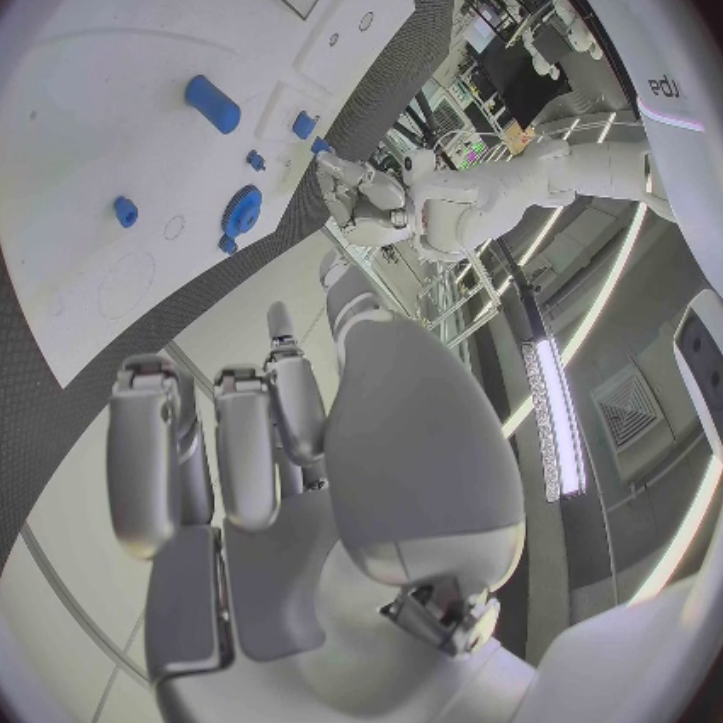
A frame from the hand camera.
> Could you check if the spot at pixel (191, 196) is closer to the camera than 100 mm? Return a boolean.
false
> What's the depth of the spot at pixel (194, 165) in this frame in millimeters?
128 mm
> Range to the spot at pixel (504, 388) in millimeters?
2134 mm
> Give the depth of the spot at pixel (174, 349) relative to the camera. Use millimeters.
845 mm
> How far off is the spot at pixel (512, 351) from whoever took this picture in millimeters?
2210 mm
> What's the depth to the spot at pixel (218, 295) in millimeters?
367 mm
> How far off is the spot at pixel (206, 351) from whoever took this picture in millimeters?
968 mm
